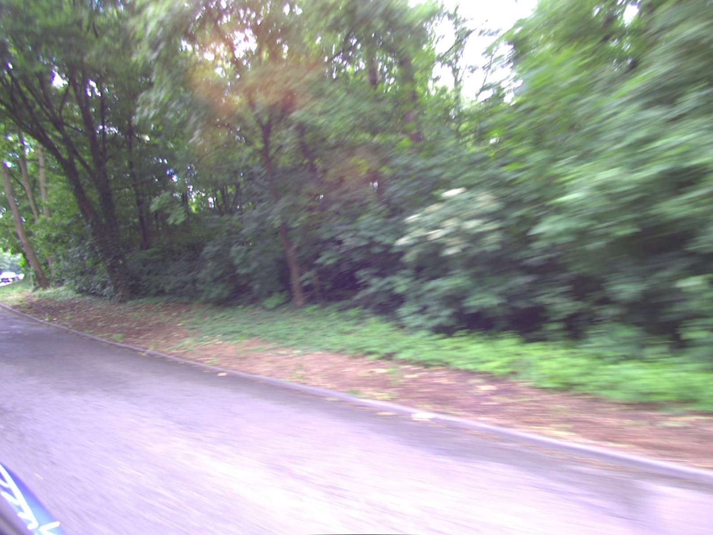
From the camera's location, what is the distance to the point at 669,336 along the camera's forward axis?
5085 millimetres

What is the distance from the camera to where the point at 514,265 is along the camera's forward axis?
6.24 m

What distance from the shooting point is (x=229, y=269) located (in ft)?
42.1

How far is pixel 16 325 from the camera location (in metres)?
15.0

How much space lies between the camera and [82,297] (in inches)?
732

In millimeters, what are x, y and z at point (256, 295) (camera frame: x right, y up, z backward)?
(-2667, -719, -11880)

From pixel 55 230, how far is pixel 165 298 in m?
12.0

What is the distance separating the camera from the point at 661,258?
192 inches

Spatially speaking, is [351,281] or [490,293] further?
[351,281]

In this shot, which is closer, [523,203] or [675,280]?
[675,280]

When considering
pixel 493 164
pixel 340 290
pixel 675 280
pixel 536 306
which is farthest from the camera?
pixel 340 290

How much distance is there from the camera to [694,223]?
4465 millimetres

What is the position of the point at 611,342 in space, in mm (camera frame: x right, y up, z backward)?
(2918, -829, -5031)

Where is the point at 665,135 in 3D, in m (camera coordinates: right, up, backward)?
(3.33, 1.38, -4.71)

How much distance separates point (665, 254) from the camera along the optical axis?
15.5 feet

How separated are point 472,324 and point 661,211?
3193mm

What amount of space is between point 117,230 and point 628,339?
50.2ft

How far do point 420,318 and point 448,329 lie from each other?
49 cm

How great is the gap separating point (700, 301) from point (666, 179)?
4.18ft

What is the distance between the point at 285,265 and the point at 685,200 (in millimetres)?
8853

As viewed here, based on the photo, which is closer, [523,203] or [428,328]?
[523,203]

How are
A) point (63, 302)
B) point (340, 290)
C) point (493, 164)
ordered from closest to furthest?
point (493, 164), point (340, 290), point (63, 302)

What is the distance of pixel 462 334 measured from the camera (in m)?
6.82
